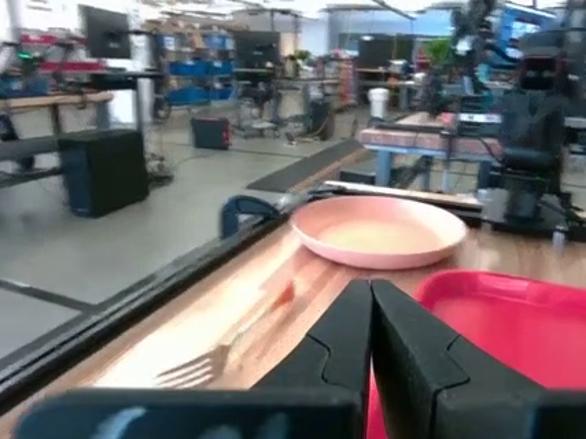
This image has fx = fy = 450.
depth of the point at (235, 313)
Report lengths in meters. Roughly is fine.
The camera is 0.5 m from the point at (235, 313).
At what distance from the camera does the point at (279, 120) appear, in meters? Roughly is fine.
Depth: 5.8 m.
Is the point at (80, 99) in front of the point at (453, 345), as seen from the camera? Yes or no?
No
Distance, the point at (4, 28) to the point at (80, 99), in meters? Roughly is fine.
Approximately 1.1 m.
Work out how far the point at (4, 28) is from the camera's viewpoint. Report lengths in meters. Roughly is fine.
About 3.9 m.
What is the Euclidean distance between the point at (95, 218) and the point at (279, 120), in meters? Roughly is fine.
It comes to 3.0 m.
